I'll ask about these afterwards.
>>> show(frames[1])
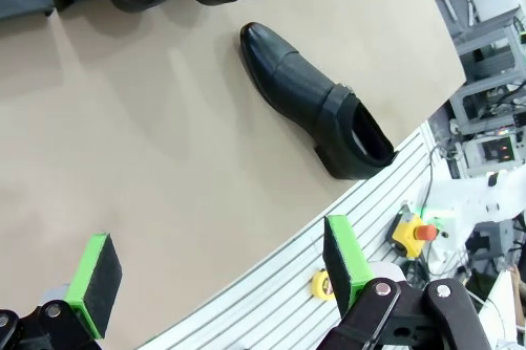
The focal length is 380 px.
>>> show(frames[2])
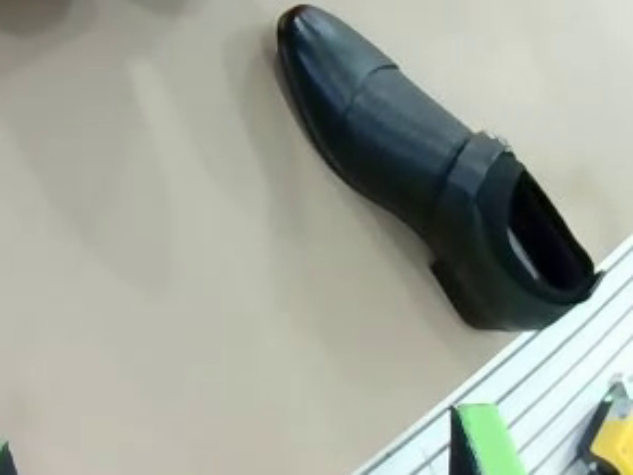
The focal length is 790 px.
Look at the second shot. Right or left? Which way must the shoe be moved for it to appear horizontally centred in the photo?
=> Left
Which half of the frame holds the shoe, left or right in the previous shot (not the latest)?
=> Right
